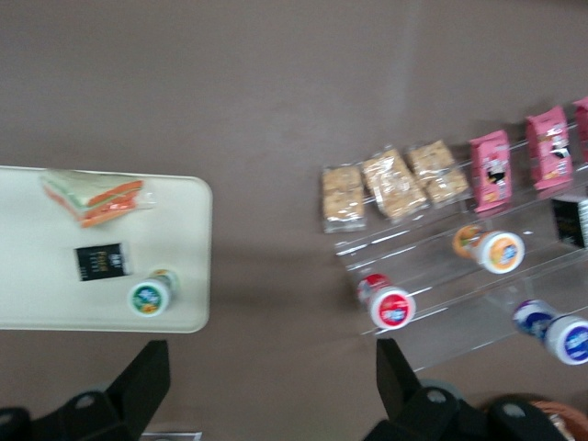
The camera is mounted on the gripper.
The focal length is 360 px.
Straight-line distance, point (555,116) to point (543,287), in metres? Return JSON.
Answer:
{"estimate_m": 0.311}
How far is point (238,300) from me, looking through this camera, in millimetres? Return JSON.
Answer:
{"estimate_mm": 613}
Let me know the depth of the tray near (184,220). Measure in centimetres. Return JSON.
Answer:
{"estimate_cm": 58.7}
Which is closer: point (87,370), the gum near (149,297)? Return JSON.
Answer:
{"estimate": "gum near (149,297)"}
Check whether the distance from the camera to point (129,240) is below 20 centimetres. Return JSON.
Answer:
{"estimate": false}
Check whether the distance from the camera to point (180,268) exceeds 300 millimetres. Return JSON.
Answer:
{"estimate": true}
